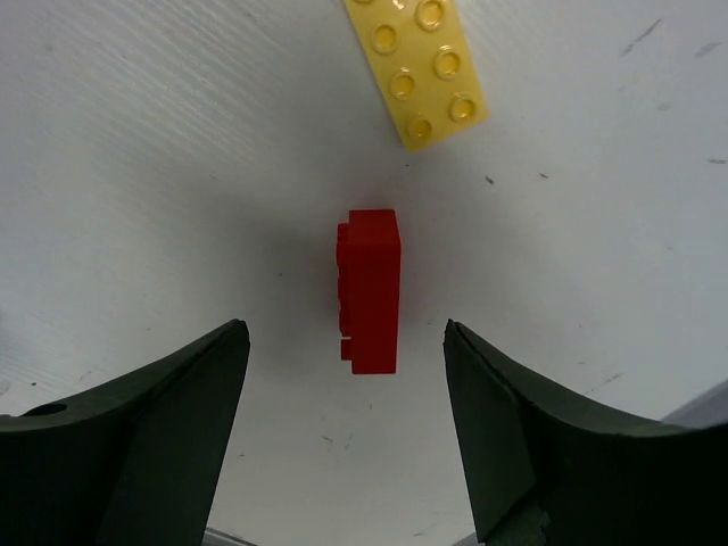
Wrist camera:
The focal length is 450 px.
Q: Please tell me the depth of point (393,42) as seen from the camera.
A: About 14.3 centimetres
Q: how far is point (493,199) from point (393,42) in real life
A: About 7.4 centimetres
Q: How far back from the lens is point (493,199)?
A: About 18.3 centimetres
Q: What distance separates point (207,209) from the camera?
A: About 18.2 centimetres
Q: What's the distance to point (538,403) from the camera position?
A: About 8.0 centimetres
